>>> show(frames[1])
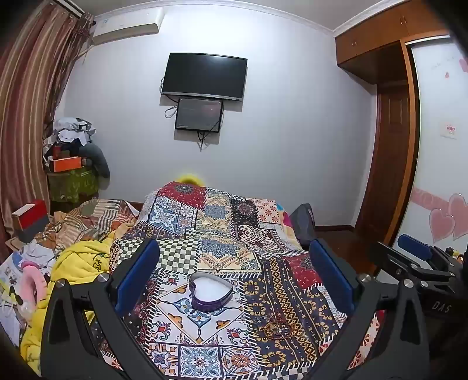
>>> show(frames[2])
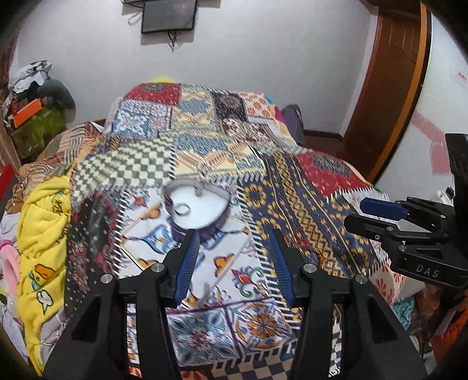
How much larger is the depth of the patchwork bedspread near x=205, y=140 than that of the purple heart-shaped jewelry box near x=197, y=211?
0.13 m farther.

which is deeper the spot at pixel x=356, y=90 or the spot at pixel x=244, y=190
Probably the spot at pixel x=356, y=90.

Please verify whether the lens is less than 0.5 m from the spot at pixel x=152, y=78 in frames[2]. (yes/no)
no

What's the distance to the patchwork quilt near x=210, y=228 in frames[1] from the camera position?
Estimated at 0.78 m.

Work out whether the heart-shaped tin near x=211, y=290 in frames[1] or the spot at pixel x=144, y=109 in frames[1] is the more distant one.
Looks like the spot at pixel x=144, y=109 in frames[1].

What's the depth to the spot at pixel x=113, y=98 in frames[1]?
Close to 1.32 m.

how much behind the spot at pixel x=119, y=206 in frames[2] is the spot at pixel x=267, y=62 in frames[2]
Approximately 1.02 m.

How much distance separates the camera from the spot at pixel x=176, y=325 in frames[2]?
Around 0.14 m.

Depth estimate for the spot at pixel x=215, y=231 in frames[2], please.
The spot at pixel x=215, y=231 in frames[2] sits about 0.25 m away.

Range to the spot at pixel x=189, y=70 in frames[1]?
Maybe 1.31 m.

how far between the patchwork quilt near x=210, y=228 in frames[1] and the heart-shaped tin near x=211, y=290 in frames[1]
About 0.44 m, straight-line.

